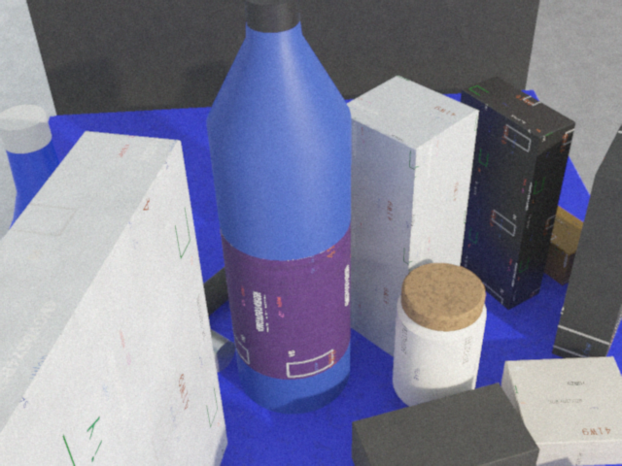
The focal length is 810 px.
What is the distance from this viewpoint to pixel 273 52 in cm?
44.5

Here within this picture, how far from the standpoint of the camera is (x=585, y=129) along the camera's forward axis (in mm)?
2067

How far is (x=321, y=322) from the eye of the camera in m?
0.552

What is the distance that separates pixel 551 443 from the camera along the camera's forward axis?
548 millimetres

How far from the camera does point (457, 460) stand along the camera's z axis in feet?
1.711

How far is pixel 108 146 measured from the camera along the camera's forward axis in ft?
1.367

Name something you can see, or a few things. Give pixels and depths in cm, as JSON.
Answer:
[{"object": "box", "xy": [512, 188], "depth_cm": 61.8}, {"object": "bottle", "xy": [284, 214], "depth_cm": 48.3}, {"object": "jar", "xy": [437, 332], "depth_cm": 54.6}]

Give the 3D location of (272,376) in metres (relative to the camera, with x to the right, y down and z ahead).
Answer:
(-0.028, 0.103, 0.582)

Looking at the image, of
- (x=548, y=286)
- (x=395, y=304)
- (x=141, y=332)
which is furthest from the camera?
(x=548, y=286)

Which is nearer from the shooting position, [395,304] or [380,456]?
[380,456]

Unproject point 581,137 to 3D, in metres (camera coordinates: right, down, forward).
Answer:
(0.683, -0.242, 2.041)

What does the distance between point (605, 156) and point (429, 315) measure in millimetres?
161

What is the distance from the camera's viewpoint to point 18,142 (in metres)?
0.497

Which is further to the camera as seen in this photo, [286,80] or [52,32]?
[52,32]

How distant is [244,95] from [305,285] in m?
0.136

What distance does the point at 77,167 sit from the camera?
0.403m

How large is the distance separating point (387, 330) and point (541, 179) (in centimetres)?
16.5

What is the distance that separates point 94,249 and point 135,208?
0.031 m
